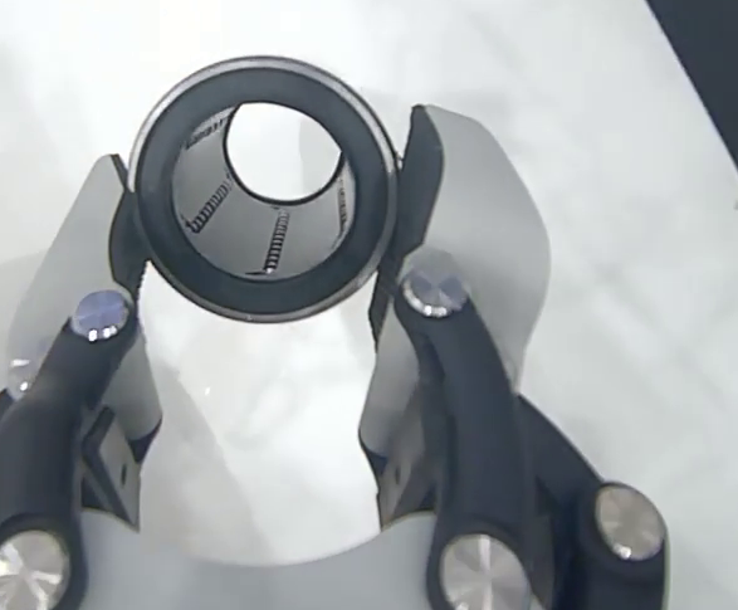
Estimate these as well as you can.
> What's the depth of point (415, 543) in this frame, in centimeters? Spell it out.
Seven centimetres
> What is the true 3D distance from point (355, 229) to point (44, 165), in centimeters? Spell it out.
Twenty-five centimetres
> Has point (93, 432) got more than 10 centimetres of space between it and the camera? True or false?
False
